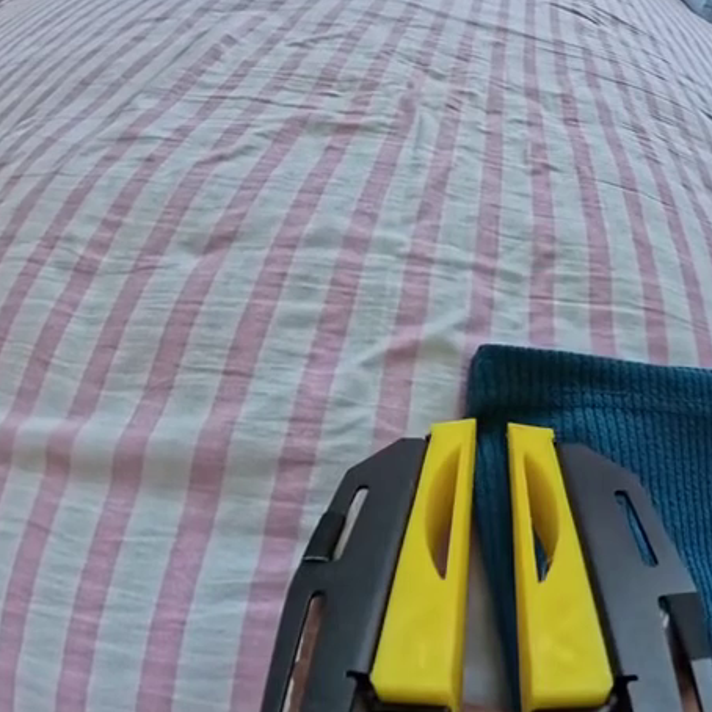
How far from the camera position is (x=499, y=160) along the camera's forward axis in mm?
380

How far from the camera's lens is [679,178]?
1.313 ft

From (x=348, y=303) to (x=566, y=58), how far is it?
1.875 ft

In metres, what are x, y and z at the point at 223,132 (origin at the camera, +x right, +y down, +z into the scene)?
(-0.126, -0.197, 0.373)

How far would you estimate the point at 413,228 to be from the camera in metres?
0.32

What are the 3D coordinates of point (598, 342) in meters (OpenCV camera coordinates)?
(0.167, -0.014, 0.277)

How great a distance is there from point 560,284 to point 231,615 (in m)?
0.30

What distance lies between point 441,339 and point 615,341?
129 mm

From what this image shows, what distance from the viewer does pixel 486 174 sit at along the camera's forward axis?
36.6 cm

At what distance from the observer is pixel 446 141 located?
0.39 m

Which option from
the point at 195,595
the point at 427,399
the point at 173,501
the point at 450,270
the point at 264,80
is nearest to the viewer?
the point at 195,595

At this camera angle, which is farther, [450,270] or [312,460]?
[450,270]

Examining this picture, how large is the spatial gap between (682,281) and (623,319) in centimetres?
9.3

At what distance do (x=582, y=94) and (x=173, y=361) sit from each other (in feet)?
1.84

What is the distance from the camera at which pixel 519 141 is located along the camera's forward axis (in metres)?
0.40

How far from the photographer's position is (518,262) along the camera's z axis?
31.2 cm

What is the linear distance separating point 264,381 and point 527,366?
15.2 centimetres

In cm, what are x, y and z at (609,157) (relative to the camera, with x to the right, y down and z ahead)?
(25.5, -22.5, 40.0)

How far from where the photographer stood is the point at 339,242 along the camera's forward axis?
1.020 feet

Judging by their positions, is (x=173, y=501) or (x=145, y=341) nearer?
(x=173, y=501)

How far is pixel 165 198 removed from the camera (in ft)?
1.07

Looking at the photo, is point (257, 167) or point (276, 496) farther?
point (257, 167)

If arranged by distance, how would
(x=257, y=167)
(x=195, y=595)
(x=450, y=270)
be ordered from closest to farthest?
(x=195, y=595) → (x=450, y=270) → (x=257, y=167)
